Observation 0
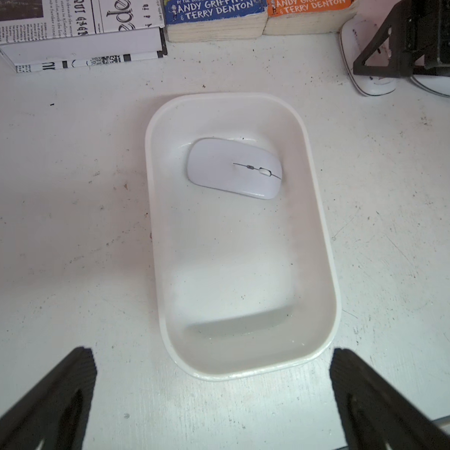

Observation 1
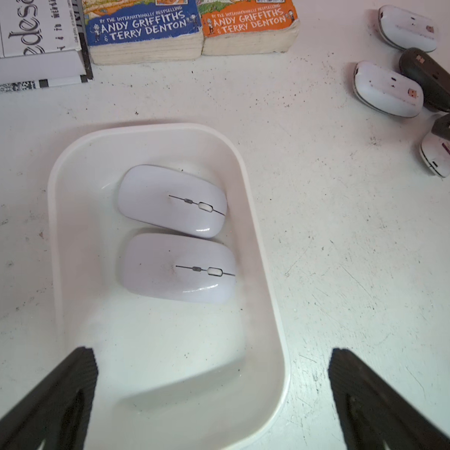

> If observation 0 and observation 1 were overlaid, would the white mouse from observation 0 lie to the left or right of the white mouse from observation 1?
left
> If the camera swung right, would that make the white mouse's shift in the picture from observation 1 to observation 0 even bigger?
yes
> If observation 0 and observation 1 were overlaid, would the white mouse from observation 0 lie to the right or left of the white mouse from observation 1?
left
